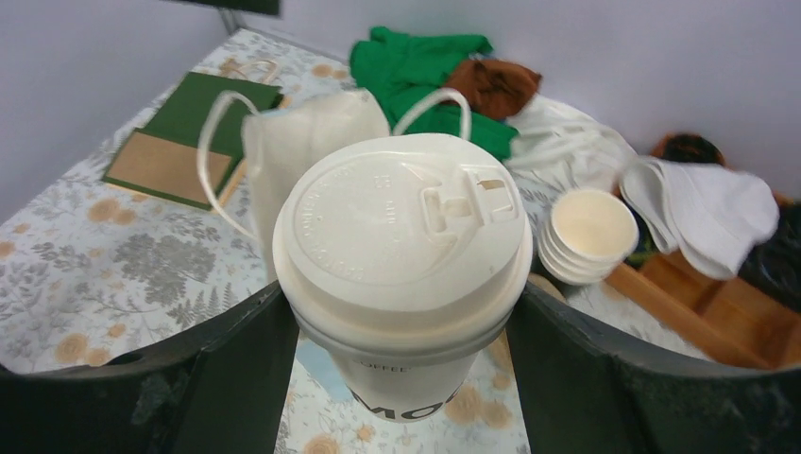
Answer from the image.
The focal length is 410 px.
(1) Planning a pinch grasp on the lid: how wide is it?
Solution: 0.069 metres
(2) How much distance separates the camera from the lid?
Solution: 0.122 metres
